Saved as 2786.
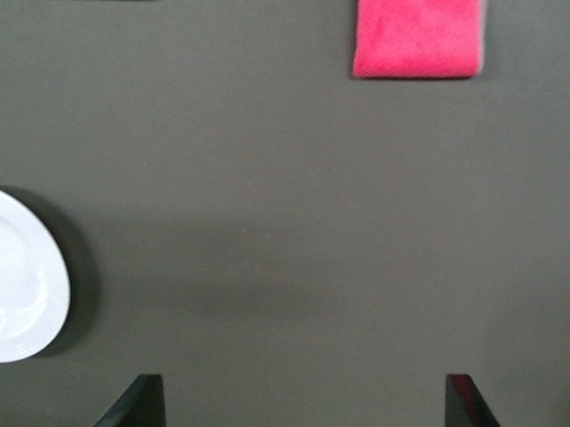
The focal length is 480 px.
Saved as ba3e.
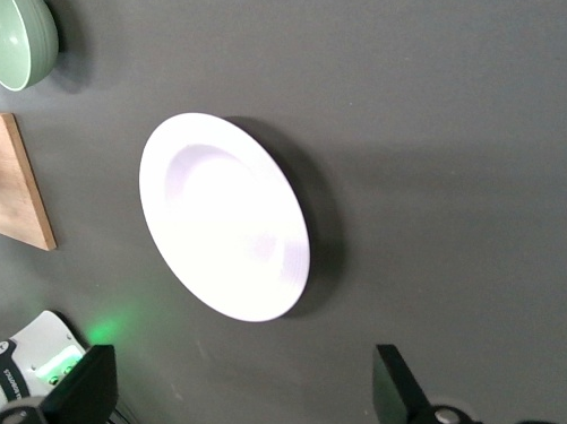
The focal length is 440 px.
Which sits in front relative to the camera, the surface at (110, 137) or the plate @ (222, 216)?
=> The plate @ (222, 216).
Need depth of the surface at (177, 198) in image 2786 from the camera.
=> ~545 mm.
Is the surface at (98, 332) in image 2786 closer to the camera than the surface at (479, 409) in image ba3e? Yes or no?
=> No.
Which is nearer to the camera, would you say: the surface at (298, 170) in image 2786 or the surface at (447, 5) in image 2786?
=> The surface at (447, 5) in image 2786.
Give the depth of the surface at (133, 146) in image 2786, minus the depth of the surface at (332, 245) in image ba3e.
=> 138 mm.
